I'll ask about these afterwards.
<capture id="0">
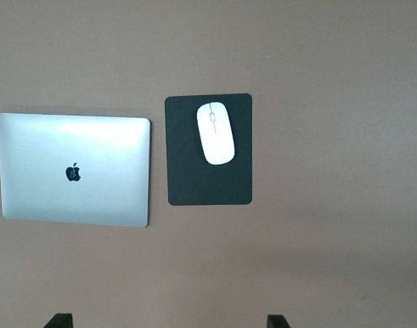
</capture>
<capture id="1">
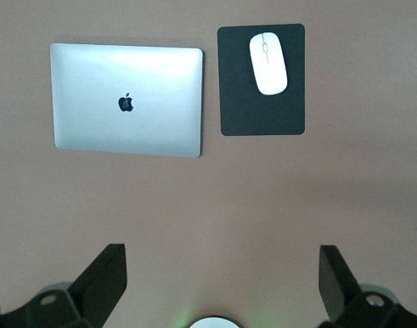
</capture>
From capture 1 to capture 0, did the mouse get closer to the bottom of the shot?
yes
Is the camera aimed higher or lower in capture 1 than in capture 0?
lower
